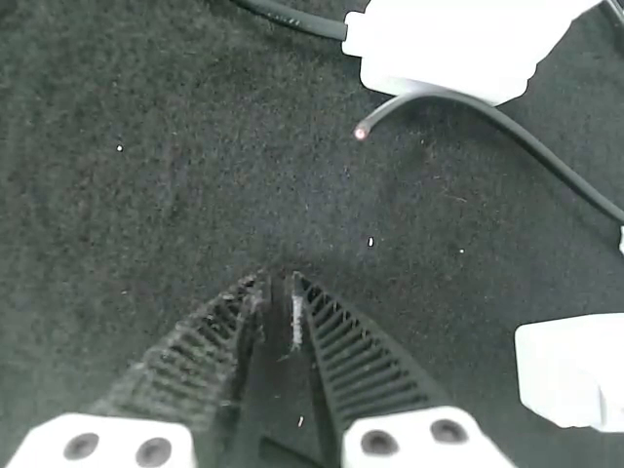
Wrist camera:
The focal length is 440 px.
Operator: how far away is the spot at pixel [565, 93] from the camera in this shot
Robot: Depth: 7.2 inches.
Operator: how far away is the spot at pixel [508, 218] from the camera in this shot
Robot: Depth: 6.8 inches.
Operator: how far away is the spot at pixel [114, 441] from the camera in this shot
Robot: Depth: 2.9 inches.
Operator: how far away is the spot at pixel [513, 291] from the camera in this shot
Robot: Depth: 6.5 inches.
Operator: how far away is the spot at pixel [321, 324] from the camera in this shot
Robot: Depth: 4.4 inches.
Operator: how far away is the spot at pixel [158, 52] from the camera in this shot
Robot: Depth: 5.6 inches.
